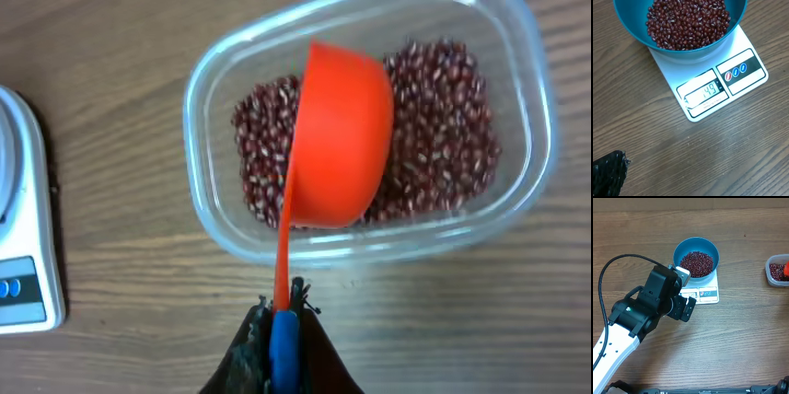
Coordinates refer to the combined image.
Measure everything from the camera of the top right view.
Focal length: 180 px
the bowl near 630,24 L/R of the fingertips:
left
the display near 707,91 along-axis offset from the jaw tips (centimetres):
19.1
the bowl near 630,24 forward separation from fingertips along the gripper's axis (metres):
0.175
